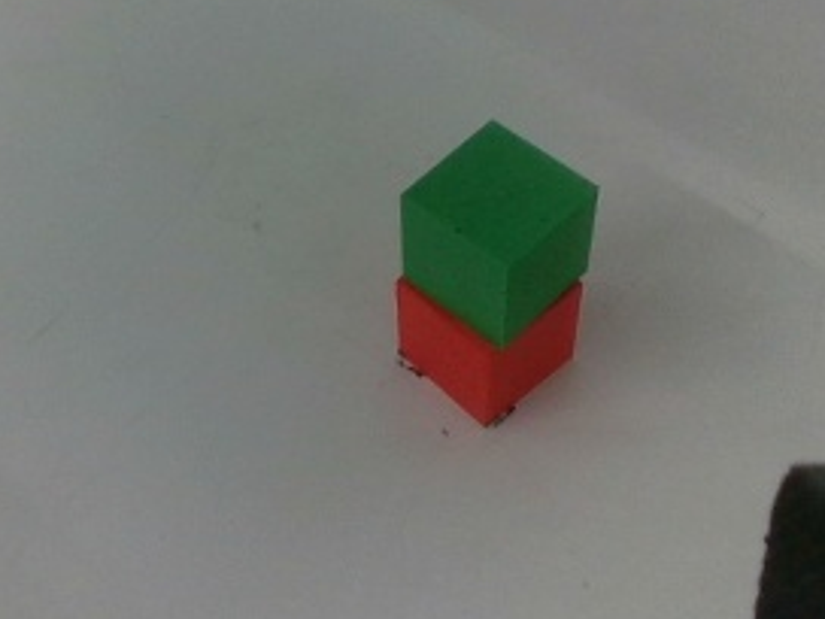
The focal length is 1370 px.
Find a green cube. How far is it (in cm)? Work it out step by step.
Pixel: (498, 210)
Edge pixels: (423, 177), (570, 284)
Size in pixels = √((570 − 423)² + (284 − 177)²) = 182 px
True size ≈ 6.7 cm
Distance = focal length × true size ÷ size in pixels = 1370 × 6.7 ÷ 182 = 50.4 cm
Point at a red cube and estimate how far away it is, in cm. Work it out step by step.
Pixel: (486, 374)
Edge pixels: (400, 351), (570, 354)
Size in pixels = √((570 − 400)² + (354 − 351)²) = 170 px
True size ≈ 6.6 cm
Distance = focal length × true size ÷ size in pixels = 1370 × 6.6 ÷ 170 = 53.2 cm
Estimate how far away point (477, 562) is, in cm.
49.9
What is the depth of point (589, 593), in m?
0.49
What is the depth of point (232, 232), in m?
0.60
